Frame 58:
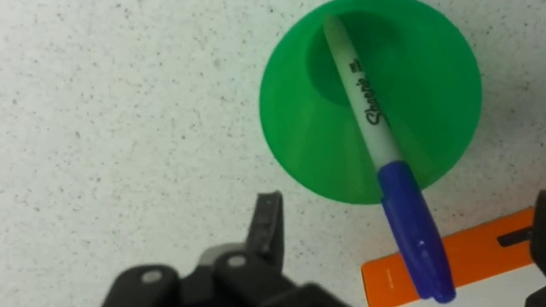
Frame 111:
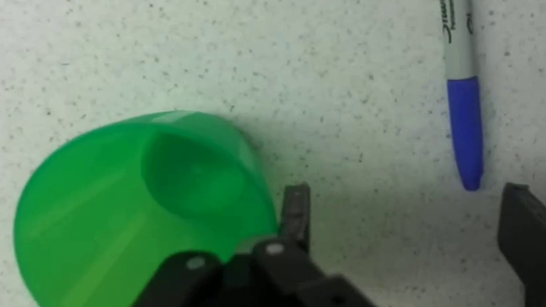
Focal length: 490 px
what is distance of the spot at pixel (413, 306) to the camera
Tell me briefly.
That's 24.2 centimetres.
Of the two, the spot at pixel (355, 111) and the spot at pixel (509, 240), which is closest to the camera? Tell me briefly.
It's the spot at pixel (509, 240).
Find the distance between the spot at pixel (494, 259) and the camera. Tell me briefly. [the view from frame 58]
Roughly 24.4 centimetres from the viewpoint.
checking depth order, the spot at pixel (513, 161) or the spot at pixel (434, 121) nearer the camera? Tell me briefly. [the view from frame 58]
The spot at pixel (434, 121) is closest.
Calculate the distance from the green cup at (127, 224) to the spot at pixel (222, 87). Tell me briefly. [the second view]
About 6.8 centimetres apart.
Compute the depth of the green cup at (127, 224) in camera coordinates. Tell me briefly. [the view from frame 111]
Looks like 20.3 centimetres.
